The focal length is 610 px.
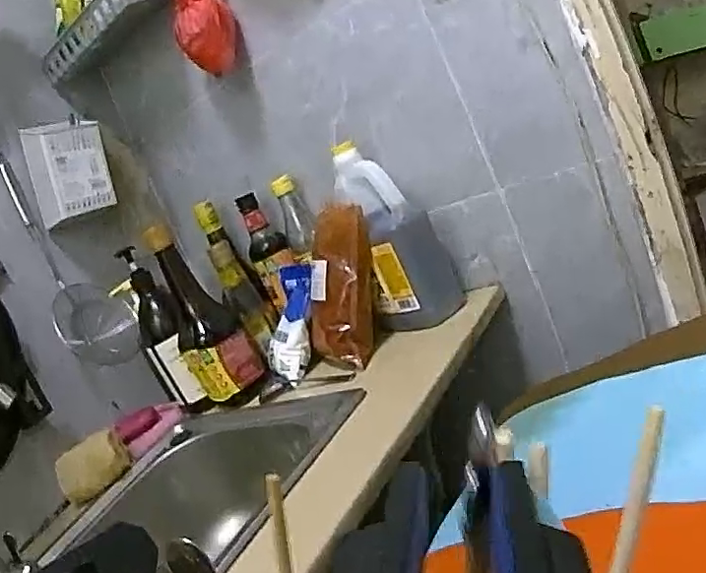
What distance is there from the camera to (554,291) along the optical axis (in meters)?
0.76

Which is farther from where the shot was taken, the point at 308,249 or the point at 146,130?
the point at 146,130

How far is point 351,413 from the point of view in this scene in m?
0.63

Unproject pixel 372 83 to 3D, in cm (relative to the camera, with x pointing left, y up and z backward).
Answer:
(-2.0, 26.5, -76.1)

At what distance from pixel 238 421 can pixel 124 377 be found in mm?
255

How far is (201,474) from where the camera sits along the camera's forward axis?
0.80 meters

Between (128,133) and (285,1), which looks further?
(128,133)

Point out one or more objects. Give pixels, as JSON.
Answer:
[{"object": "silver fork", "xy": [479, 550]}]

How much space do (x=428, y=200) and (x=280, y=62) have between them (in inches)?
11.37

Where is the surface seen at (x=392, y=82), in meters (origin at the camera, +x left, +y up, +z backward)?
(-0.045, 0.263, -0.748)

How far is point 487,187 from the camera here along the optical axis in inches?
29.38

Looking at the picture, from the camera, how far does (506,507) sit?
96 millimetres

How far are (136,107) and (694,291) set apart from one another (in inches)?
36.17

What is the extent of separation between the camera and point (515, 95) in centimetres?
68.2

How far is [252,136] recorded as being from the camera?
2.909 ft

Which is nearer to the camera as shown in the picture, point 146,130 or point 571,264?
point 571,264

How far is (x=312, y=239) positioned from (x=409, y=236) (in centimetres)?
18.9

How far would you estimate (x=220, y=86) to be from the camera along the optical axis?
34.54 inches
